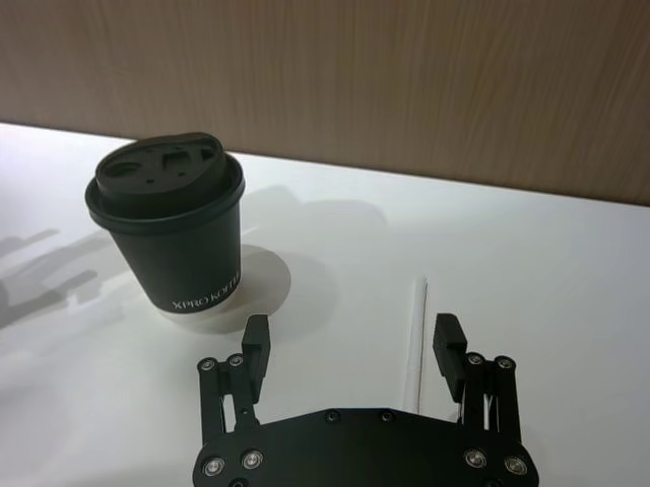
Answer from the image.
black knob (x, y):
no black knob visible
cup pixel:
(173, 237)
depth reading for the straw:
27.9 cm
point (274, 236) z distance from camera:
35.8 cm
